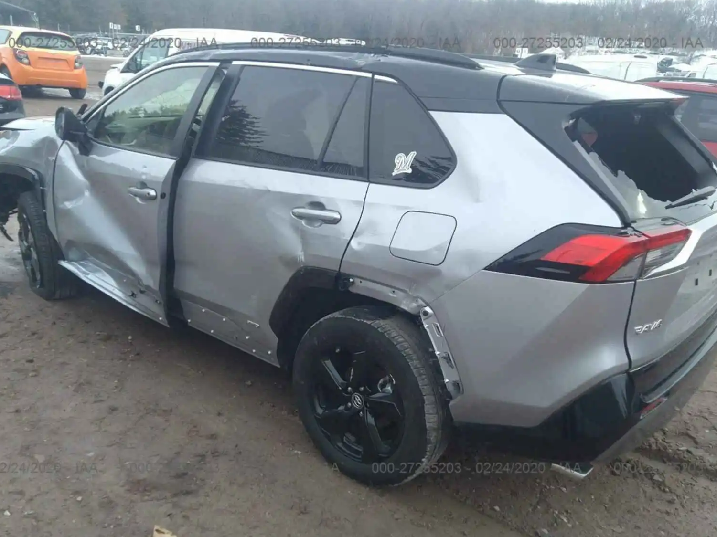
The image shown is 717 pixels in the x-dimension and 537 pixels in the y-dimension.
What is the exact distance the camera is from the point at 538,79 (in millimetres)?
2555

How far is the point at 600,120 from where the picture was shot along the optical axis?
99.0 inches

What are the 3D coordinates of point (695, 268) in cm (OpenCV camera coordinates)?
(125, 0, 244)

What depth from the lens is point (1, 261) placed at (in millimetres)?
5351

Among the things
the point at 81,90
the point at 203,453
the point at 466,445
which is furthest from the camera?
the point at 81,90

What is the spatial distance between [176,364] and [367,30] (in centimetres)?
921

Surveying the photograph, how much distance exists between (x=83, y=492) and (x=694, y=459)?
2.86m

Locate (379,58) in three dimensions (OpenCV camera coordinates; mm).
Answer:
(93, -914, 2919)

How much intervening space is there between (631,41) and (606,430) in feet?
56.3

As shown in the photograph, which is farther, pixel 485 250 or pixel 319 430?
pixel 319 430

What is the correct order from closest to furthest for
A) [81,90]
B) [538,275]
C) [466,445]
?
[538,275]
[466,445]
[81,90]

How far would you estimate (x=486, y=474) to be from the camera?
10.1ft

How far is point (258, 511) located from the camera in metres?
2.74

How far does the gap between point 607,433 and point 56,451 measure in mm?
2406

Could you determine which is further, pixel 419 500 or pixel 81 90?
pixel 81 90

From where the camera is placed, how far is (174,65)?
374 centimetres

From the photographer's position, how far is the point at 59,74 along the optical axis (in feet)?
51.3

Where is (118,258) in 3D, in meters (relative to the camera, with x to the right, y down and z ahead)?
(-1.38, -0.05, 3.81)

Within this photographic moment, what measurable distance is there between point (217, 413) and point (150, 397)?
40cm

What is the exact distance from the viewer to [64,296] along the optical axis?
4.60 m

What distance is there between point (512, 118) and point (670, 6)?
2332cm

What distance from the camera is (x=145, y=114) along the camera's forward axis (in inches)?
150

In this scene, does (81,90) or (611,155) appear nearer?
(611,155)
